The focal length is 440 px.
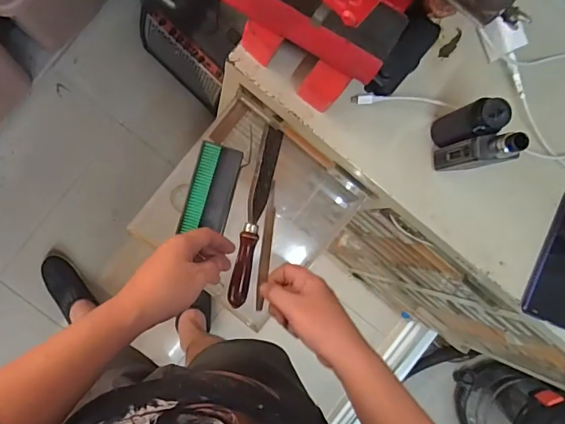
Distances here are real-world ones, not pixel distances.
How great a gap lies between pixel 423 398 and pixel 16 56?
1.78 m

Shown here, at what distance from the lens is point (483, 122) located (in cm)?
48.9

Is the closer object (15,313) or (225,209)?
(225,209)

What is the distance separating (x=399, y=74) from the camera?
0.56m

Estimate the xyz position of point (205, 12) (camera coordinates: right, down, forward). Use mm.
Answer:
(-189, -478, 1087)

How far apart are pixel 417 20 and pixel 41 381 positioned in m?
0.55

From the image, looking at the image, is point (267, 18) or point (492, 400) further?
point (492, 400)

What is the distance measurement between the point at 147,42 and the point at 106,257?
2.099ft

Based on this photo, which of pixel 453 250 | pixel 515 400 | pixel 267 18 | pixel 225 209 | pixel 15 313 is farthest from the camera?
pixel 515 400

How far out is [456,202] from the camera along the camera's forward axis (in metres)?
0.58

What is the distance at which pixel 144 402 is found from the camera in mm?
366

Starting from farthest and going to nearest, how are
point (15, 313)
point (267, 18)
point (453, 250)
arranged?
point (15, 313) → point (453, 250) → point (267, 18)

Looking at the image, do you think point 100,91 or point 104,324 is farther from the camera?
point 100,91

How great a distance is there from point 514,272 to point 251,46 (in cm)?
42.4

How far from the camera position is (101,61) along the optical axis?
4.349ft

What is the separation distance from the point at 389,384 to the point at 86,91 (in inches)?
49.35

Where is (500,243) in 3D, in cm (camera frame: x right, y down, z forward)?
(27.0, 4.1, 58.8)

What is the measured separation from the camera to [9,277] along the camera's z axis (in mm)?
1257

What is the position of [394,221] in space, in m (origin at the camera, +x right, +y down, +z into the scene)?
(0.152, 0.014, 0.638)

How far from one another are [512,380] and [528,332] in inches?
39.17

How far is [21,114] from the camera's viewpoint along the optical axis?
1.30 metres

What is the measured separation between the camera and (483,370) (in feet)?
5.07

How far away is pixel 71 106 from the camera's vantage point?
4.363 ft
